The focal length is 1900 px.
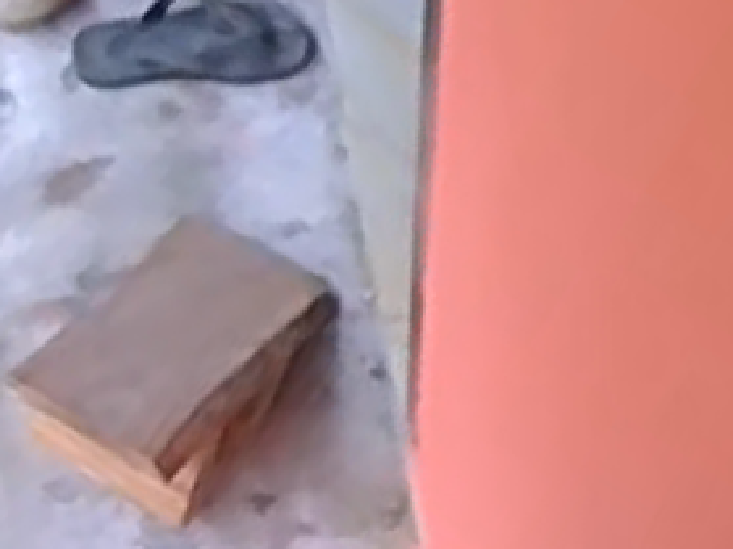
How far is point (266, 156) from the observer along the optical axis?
1883 millimetres

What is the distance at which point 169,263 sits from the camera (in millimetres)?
1744

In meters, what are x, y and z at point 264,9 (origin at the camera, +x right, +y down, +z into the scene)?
(-0.104, -0.270, 1.925)

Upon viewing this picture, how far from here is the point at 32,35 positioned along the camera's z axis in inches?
75.87

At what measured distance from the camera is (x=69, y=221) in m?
1.86

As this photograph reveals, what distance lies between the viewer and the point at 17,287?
1820 mm

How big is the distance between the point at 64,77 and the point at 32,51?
4.3cm

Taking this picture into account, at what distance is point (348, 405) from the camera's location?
1.78m

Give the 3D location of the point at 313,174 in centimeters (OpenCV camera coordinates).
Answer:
(-5.2, -9.9, 187.6)

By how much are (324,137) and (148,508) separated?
1.370 feet

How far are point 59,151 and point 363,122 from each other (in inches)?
12.07

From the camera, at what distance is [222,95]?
190.4cm

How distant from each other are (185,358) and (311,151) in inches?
12.36

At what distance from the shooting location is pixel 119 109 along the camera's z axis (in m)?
1.91

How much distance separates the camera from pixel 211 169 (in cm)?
187.7

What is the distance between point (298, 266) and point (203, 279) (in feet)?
0.37

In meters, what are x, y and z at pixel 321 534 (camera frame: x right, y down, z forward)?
(-0.041, 0.238, 1.742)
